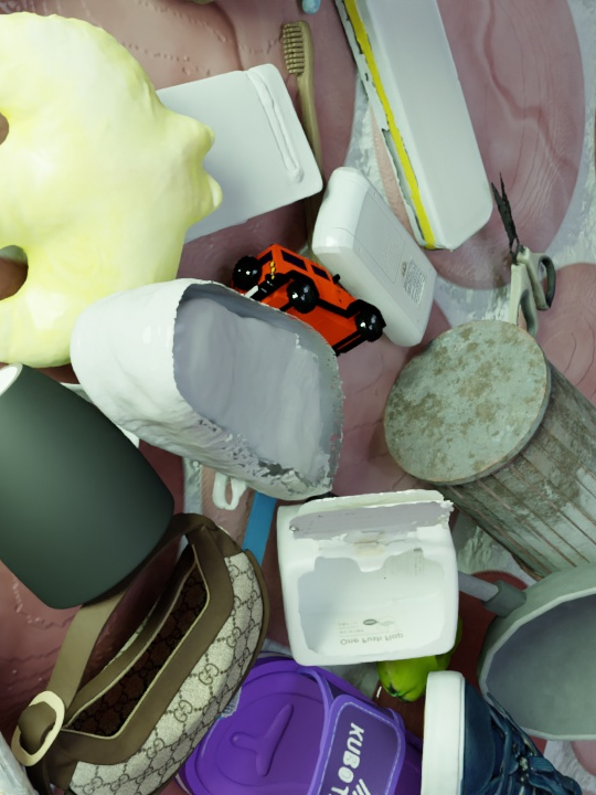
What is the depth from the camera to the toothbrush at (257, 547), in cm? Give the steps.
Edges: (265, 495), (221, 718)
Real size parallel to the image plane ≈ 13.8 cm
Size in pixels = √((265 − 221)² + (718 − 495)²) = 227 px
Focal length ≈ 1010 px
Depth = focal length × real size ÷ size in pixels = 1010 × 13.8 ÷ 227 = 61.4 cm
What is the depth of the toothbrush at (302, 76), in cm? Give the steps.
Edges: (292, 21), (317, 260)
Real size parallel to the image plane ≈ 14.9 cm
Size in pixels = √((317 − 292)² + (260 − 21)²) = 240 px
Depth = focal length × real size ÷ size in pixels = 1010 × 14.9 ÷ 240 = 62.7 cm
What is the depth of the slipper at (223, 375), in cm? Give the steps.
Edges: (74, 324), (341, 442)
Real size parallel to the image plane ≈ 15.7 cm
Size in pixels = √((341 − 74)² + (442 − 324)²) = 292 px
Depth = focal length × real size ÷ size in pixels = 1010 × 15.7 ÷ 292 = 54.3 cm
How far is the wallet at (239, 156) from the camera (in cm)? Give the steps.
Edges: (208, 77), (246, 222)
Real size parallel to the image plane ≈ 8.4 cm
Size in pixels = √((246 − 208)² + (222 − 77)²) = 150 px
Depth = focal length × real size ÷ size in pixels = 1010 × 8.4 ÷ 150 = 56.6 cm
